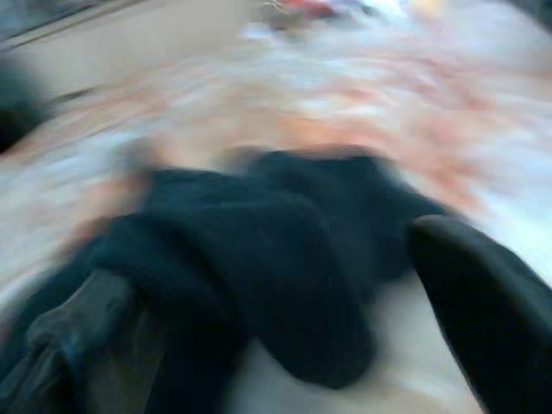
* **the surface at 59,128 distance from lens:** 79.0 centimeters
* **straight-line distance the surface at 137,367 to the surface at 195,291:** 1.7 centimeters
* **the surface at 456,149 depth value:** 26.8 centimeters
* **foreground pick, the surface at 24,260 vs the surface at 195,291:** the surface at 195,291
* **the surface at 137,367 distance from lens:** 6.7 centimeters
